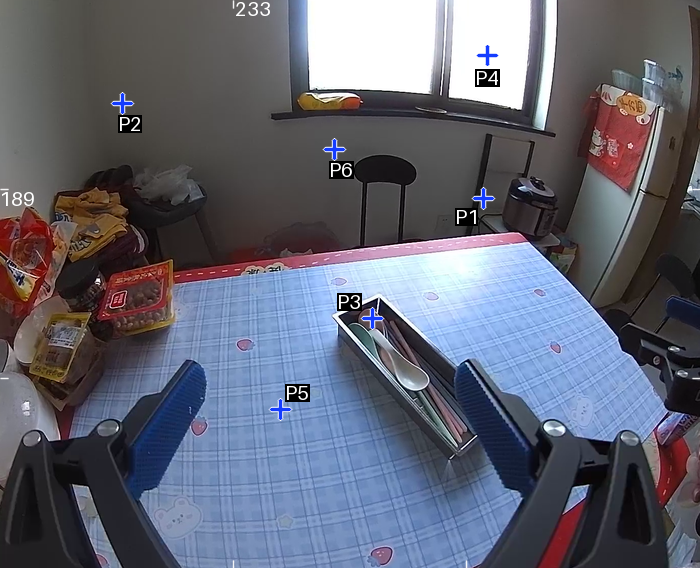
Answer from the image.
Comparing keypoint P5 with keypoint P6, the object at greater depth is keypoint P6.
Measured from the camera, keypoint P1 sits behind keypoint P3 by 108.7 centimeters.
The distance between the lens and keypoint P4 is 120.8 centimeters.
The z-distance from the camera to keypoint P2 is 83.2 centimeters.
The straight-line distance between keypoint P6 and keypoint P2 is 92.7 centimeters.
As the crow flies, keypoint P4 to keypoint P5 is 179.9 centimeters.
